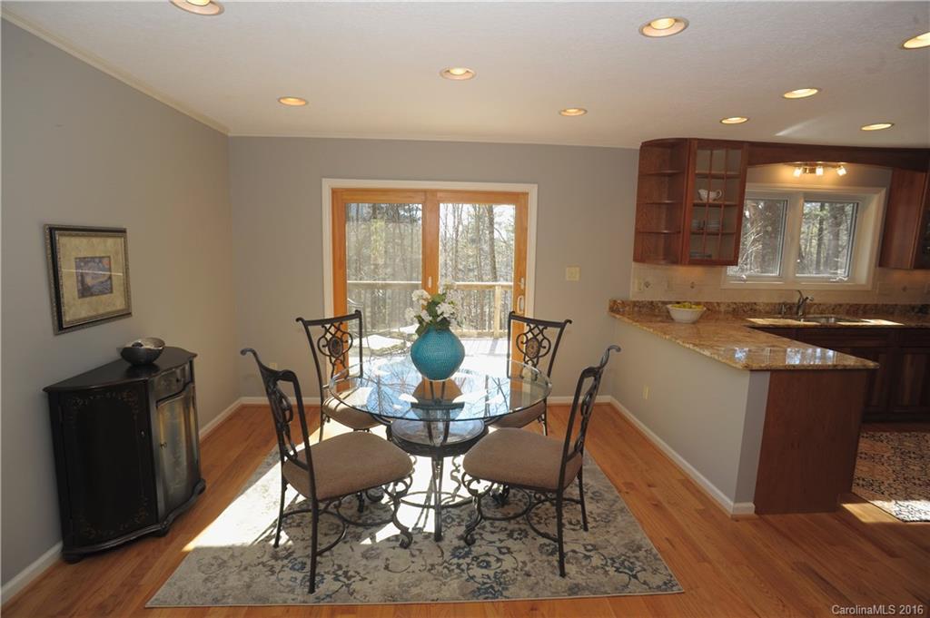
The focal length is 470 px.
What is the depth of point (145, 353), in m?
2.529
